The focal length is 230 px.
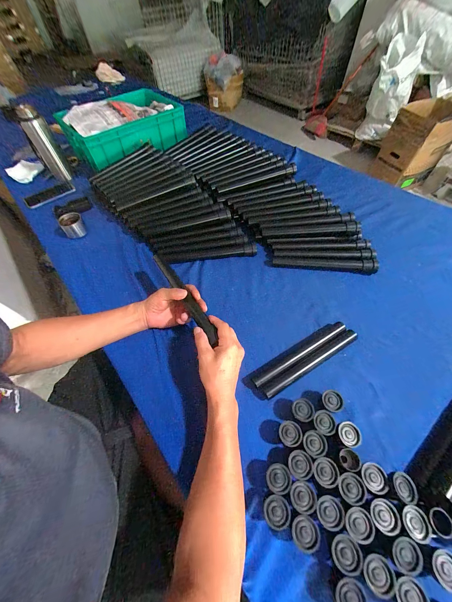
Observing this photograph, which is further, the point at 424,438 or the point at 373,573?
the point at 424,438

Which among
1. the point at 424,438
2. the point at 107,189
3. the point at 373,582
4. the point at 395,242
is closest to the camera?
the point at 373,582

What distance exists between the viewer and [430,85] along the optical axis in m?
1.81

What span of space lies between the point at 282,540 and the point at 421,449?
255mm

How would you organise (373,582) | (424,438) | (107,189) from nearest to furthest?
(373,582), (424,438), (107,189)

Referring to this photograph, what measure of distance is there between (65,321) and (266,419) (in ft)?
1.34

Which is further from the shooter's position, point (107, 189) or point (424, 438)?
point (107, 189)

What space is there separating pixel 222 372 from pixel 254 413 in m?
0.11

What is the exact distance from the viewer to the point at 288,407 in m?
0.40

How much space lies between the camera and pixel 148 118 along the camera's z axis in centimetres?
77.1

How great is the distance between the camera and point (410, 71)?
171.9cm

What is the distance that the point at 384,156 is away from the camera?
1.78 meters

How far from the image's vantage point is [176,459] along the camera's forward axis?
387mm

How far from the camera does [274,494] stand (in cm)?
32.0

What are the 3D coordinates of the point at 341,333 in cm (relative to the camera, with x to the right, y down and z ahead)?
(23.2, 6.5, 45.8)

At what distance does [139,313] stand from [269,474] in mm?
358

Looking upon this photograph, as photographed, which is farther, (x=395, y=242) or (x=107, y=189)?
(x=107, y=189)

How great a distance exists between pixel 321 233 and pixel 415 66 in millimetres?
2195

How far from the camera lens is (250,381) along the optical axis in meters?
0.43

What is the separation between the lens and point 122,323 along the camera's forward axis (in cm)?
45.9

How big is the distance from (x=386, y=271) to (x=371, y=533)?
1.635ft

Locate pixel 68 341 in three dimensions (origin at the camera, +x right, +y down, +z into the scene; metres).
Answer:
(-0.287, 0.074, 0.414)

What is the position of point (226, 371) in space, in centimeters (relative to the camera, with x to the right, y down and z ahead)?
(0.0, 11.3, 36.5)
